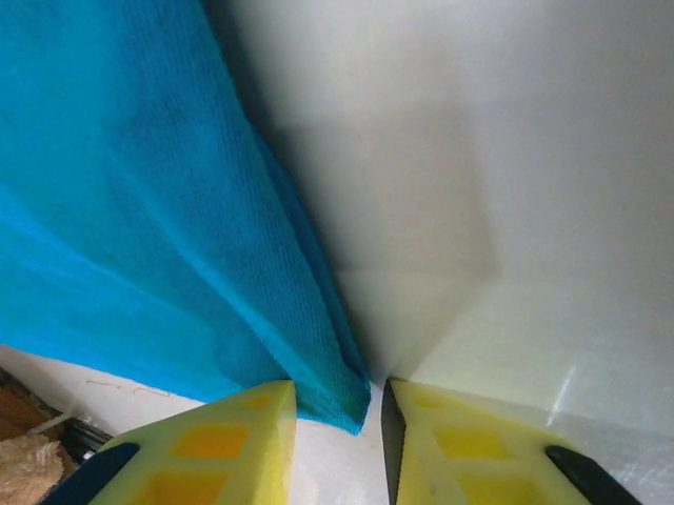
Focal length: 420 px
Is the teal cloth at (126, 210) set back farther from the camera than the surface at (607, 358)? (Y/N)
Y.
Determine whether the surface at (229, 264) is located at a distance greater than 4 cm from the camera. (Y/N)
Y.
